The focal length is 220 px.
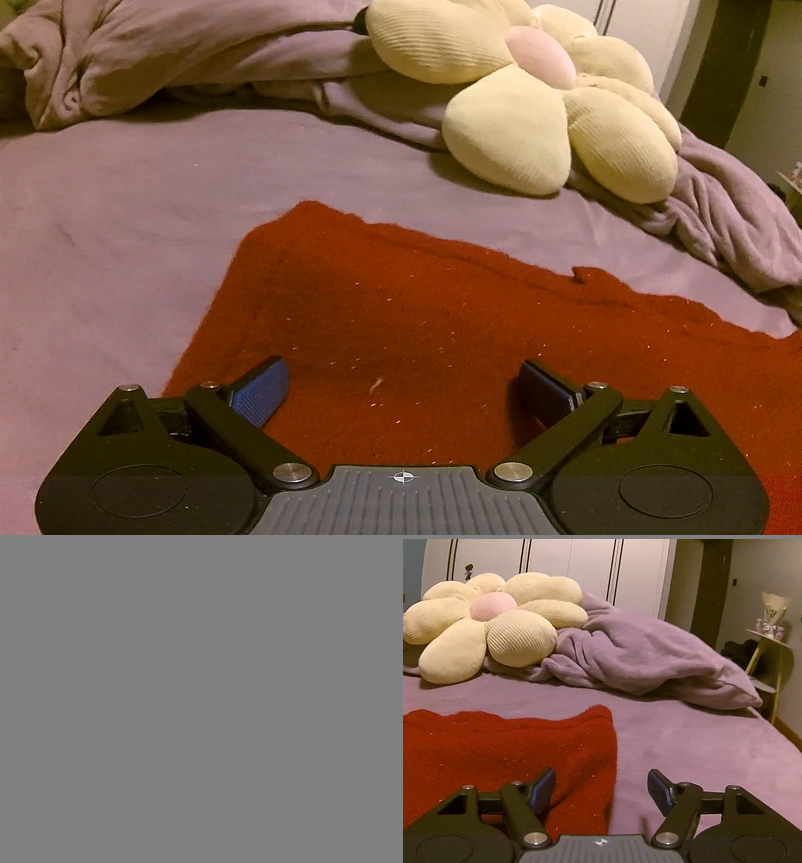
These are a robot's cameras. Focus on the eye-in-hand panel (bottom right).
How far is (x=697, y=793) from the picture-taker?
0.081 meters

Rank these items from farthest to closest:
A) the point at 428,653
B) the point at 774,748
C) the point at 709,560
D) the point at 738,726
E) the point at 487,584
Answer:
the point at 709,560, the point at 487,584, the point at 428,653, the point at 738,726, the point at 774,748

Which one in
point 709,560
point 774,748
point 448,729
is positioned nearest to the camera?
point 448,729

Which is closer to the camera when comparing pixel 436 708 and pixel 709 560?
pixel 436 708

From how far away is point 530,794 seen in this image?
0.091 m

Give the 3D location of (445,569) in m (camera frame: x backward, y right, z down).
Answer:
(-1.518, -1.538, -1.365)

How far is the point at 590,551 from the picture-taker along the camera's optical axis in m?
1.613

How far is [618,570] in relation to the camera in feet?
5.554

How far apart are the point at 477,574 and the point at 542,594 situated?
1.696 m

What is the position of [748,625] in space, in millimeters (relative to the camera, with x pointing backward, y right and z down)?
(-1978, 1607, -877)

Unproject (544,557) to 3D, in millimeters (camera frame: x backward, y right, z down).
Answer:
(-1613, -497, -1268)

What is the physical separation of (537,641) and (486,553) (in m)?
1.935

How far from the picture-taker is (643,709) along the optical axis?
0.339 m

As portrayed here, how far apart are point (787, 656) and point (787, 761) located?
1763mm

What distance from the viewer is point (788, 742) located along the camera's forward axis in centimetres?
30.0

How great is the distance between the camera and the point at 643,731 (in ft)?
0.933

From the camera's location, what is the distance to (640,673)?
36.3cm

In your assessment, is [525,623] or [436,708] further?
[525,623]

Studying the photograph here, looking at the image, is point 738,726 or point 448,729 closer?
point 448,729

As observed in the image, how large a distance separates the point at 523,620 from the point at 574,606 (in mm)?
162

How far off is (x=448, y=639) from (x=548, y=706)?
302mm

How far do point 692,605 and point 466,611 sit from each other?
364.2cm

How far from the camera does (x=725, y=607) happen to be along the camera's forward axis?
2438 millimetres
